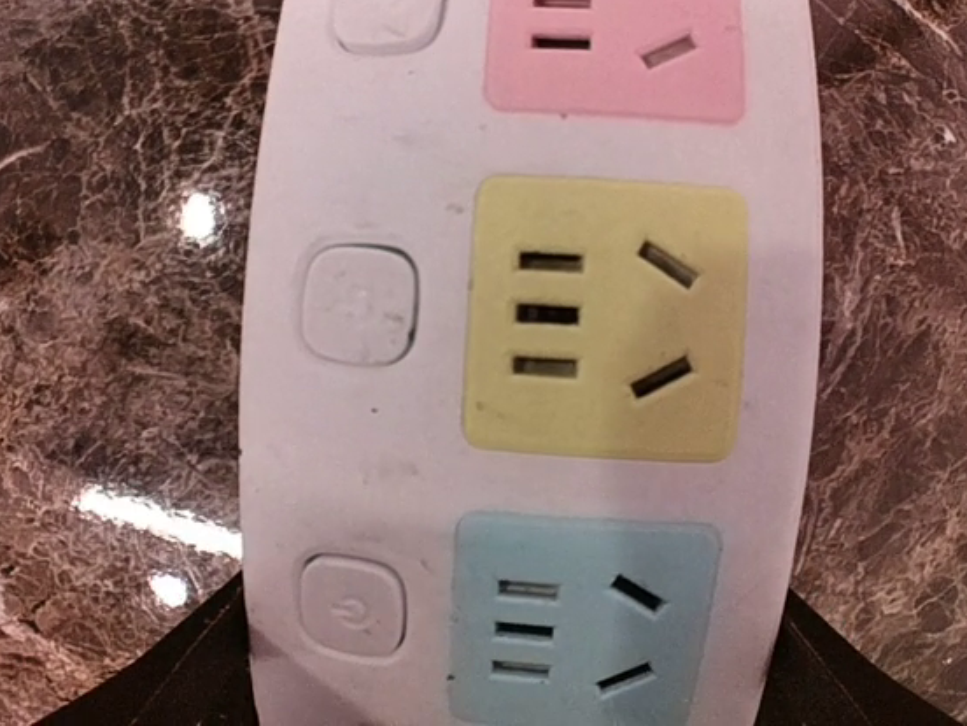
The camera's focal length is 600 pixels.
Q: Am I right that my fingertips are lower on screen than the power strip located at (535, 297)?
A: Yes.
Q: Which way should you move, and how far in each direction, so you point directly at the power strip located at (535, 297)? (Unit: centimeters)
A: Right 0.4cm, up 5.5cm.
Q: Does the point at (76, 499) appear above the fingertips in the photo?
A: Yes.
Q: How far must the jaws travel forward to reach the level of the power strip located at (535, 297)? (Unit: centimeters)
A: 0.7cm.
